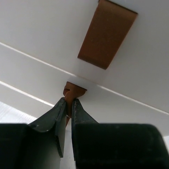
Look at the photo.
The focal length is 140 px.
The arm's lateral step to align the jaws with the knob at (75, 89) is 0.006 meters right.
